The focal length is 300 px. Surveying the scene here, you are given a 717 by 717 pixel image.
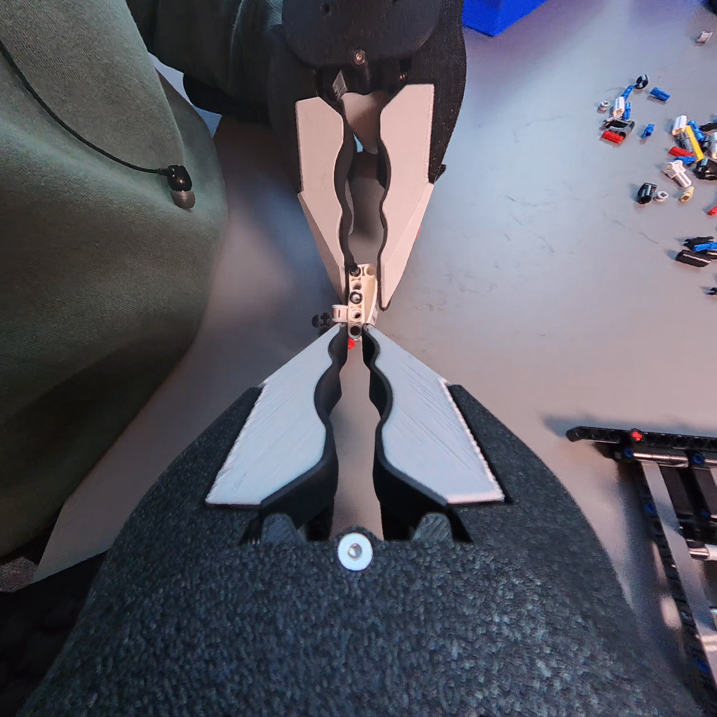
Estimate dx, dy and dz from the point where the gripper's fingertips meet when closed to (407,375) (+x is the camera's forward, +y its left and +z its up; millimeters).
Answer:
(-51, -17, -20)

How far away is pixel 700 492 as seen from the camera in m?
0.15

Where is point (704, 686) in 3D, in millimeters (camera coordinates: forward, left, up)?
(119, -137, -129)

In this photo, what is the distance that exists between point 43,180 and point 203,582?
16.3 cm

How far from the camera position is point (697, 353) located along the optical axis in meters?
0.18

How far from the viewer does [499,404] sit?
6.96 inches

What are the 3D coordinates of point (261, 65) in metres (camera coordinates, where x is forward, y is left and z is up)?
(0.229, 0.074, 0.223)

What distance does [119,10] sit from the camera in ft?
0.55

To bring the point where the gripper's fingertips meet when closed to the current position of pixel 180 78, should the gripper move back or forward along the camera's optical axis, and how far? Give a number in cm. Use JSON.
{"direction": "forward", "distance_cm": 16.6}

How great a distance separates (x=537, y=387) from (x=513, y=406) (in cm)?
2.0

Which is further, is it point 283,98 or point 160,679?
point 283,98

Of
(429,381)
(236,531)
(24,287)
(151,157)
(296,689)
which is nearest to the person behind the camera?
(296,689)

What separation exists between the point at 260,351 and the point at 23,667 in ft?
0.55

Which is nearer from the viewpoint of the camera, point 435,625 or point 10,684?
point 435,625

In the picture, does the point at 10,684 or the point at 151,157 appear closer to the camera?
the point at 10,684

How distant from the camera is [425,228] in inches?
9.02

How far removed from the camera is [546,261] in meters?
0.21

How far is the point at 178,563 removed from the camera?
0.176ft

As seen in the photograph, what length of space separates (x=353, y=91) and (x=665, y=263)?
231 mm

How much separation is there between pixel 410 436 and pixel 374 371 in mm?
31

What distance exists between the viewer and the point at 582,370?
182 millimetres

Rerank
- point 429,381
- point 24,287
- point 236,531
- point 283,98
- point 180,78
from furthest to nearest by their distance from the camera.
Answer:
point 180,78 > point 283,98 > point 24,287 > point 429,381 > point 236,531

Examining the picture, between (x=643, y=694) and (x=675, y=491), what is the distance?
0.524ft

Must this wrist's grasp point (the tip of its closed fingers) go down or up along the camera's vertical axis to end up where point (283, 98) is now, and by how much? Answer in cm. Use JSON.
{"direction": "up", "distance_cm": 11.4}

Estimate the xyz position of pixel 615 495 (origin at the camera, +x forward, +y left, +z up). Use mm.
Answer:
(156, -133, -71)

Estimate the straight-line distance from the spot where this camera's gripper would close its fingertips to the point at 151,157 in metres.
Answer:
0.16

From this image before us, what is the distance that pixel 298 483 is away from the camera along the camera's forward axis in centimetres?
6.7
